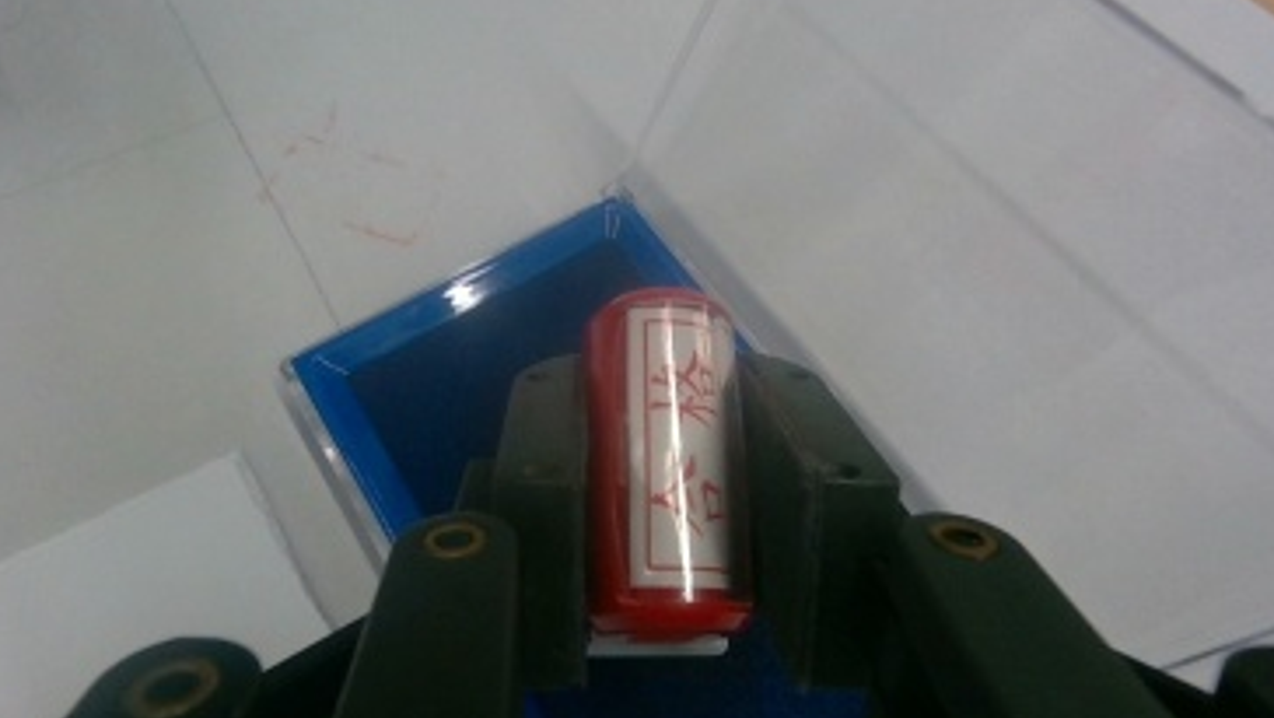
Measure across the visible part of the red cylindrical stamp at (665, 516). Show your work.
Physical span ≈ 4.2 cm
Endpoints: (652, 292), (673, 638)
Span in the image = √((673 − 652)² + (638 − 292)²) = 347 px
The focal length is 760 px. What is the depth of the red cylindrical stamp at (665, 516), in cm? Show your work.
Distance from the camera = focal length × physical span ÷ span in the image = 760 × 4.2 ÷ 347 = 9.2 cm
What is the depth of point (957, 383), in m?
0.177
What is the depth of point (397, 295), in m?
0.182
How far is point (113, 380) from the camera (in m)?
0.169
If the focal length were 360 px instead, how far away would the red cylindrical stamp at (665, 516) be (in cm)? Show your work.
Distance from the camera = focal length × physical span ÷ span in the image = 360 × 4.2 ÷ 347 = 4.4 cm
